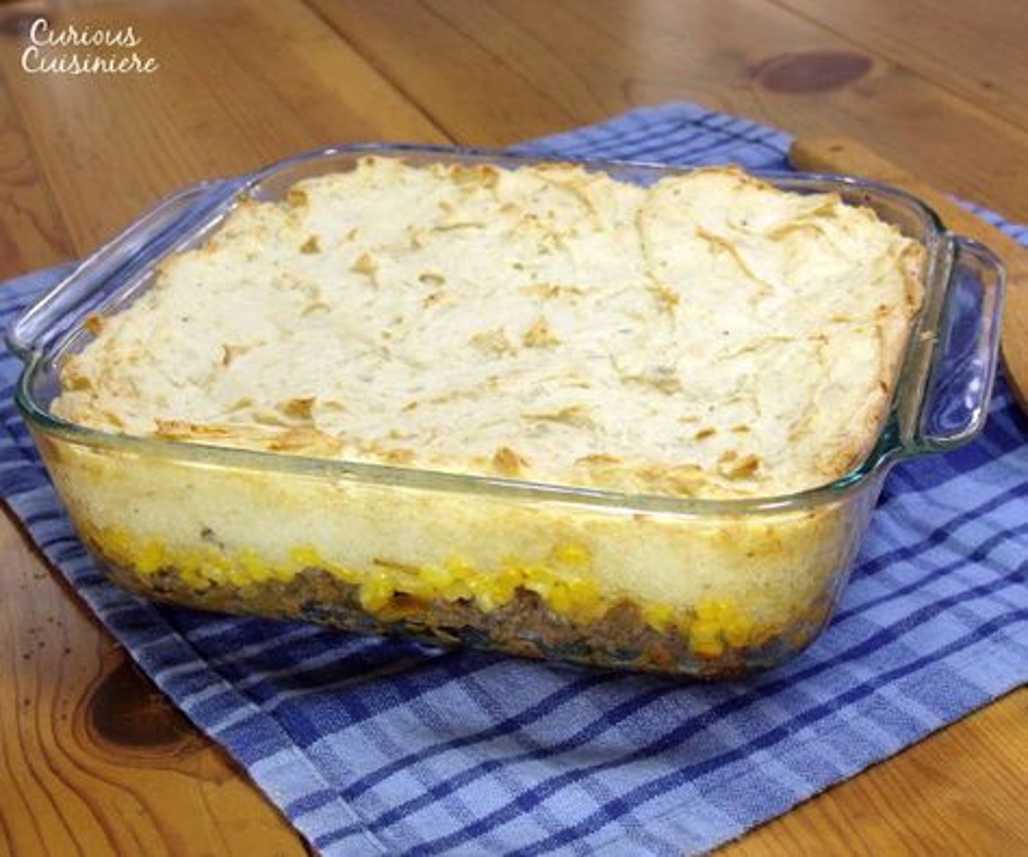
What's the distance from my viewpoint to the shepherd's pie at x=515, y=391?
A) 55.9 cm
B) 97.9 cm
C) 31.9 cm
A

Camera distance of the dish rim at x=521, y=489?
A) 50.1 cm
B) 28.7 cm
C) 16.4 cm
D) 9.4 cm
A

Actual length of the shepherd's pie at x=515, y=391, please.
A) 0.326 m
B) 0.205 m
B

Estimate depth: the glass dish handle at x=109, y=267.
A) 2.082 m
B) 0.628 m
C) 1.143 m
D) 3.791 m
B

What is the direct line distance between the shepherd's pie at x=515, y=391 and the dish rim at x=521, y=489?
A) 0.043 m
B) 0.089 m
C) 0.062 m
C

